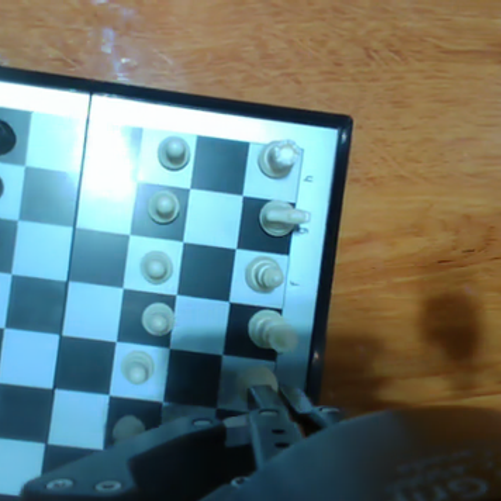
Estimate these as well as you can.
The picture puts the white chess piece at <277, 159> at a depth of 9.8 inches.
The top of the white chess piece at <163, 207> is 0.8 inches above the tabletop.
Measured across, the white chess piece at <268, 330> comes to 0.8 inches.
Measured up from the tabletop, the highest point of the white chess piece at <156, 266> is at 0.7 inches.
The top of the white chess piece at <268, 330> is 1.1 inches above the tabletop.
